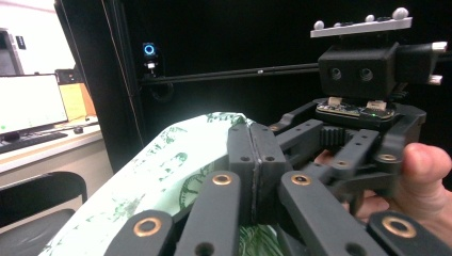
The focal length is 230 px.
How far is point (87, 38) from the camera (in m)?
1.277
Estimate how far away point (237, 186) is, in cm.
7.0
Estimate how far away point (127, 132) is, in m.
1.550
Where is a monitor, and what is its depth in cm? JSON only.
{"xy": [32, 105], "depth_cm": 153.5}
